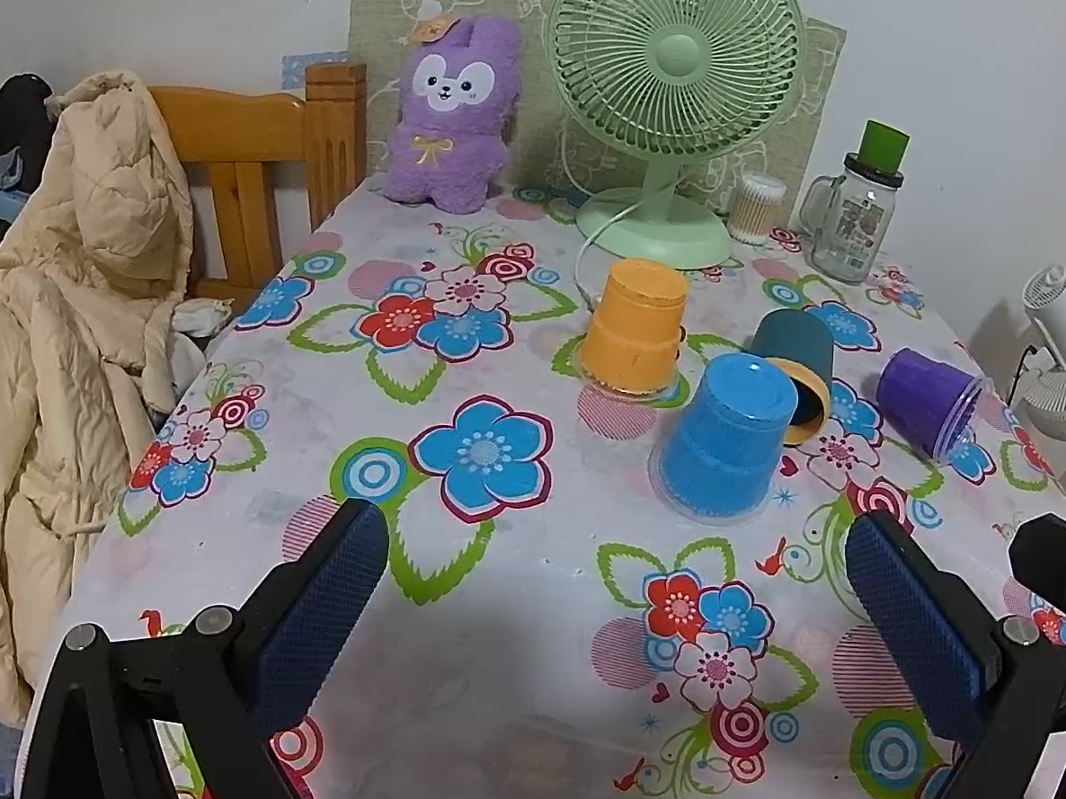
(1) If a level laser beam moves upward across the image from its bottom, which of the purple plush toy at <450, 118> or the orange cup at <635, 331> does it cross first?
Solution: The orange cup
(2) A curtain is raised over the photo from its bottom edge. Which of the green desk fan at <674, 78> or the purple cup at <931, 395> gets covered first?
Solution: The purple cup
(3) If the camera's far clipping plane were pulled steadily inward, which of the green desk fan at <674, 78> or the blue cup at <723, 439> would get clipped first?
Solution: The green desk fan
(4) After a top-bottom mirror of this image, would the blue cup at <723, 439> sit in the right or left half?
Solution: Right
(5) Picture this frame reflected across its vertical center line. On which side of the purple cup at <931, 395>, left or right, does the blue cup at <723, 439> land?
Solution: Right
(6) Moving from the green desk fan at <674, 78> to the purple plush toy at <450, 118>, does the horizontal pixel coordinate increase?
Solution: No
